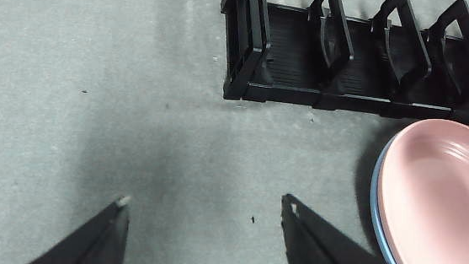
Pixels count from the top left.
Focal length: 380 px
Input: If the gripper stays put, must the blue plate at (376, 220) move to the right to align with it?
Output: Nope.
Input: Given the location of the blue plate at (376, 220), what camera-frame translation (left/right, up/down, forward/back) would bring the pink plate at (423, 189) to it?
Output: Left by 0.065m; down by 0.017m; back by 0.048m.
